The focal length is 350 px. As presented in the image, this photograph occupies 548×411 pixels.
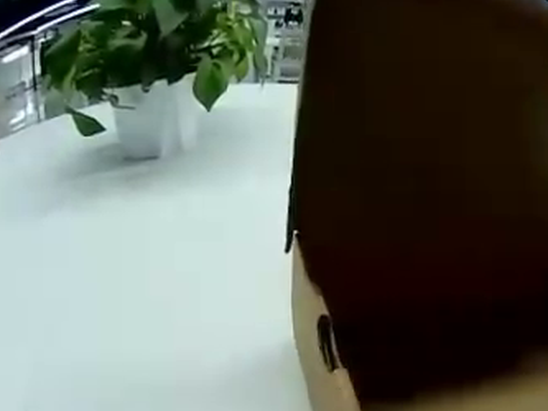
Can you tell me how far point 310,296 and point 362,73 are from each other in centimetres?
10.7

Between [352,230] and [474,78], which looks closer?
[474,78]

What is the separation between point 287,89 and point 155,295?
2.606 feet

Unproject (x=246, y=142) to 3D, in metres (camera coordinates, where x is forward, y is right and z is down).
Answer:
(0.580, -0.050, -0.107)

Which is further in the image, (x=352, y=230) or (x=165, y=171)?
(x=165, y=171)

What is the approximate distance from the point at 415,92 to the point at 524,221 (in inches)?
4.90

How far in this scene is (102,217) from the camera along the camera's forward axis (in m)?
0.400

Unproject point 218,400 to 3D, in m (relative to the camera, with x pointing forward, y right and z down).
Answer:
(0.197, -0.043, 0.120)

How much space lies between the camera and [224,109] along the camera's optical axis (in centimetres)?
77.1

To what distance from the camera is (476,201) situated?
0.619ft

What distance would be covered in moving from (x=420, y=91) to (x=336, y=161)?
5.7 cm

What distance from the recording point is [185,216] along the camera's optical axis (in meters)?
0.387

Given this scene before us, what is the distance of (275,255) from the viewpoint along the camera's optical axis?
323 mm

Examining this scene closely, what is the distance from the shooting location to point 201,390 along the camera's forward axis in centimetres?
20.4

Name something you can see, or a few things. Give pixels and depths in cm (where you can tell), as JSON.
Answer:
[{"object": "potted green plant", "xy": [155, 40]}, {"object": "white table", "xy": [81, 352], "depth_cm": 23.3}]

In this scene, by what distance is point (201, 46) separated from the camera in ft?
1.512

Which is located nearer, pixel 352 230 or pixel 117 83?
pixel 352 230

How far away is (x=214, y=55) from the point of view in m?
0.478
